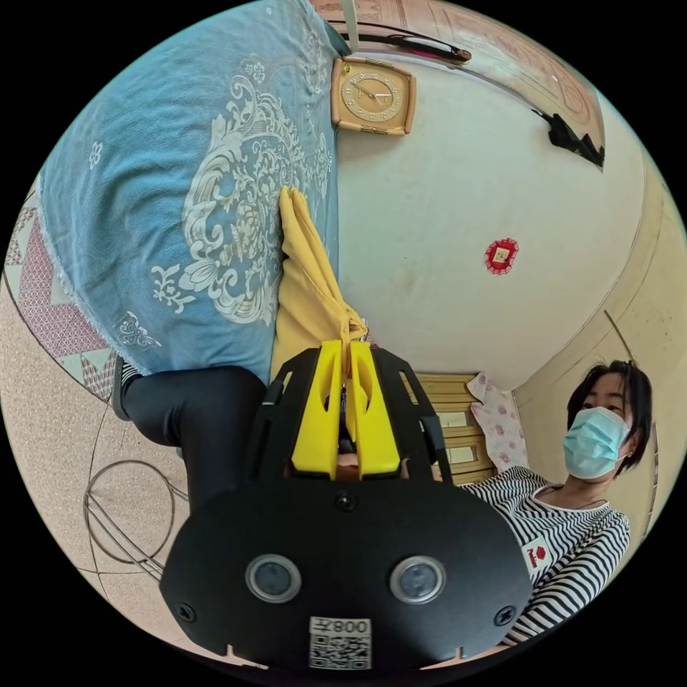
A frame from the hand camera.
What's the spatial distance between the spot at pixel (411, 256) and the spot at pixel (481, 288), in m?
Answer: 0.601 metres
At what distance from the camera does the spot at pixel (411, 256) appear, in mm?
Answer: 1115 millimetres
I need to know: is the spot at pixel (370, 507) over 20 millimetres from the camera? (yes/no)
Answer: yes
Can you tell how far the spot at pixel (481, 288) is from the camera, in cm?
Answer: 122.6 centimetres
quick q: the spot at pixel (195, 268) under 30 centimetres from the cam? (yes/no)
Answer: yes
